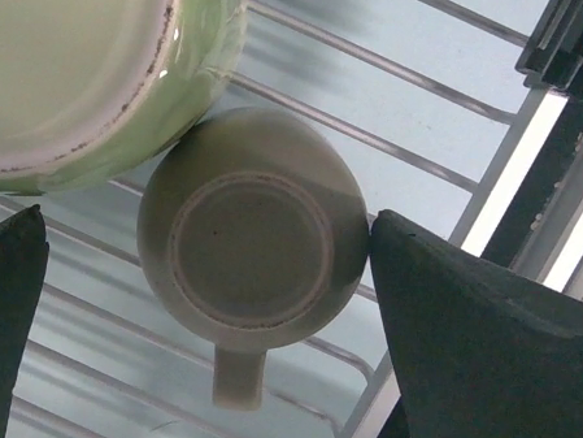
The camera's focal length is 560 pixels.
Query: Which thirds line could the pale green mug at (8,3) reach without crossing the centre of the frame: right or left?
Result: left
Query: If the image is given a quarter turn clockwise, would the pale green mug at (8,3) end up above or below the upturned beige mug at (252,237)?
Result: above
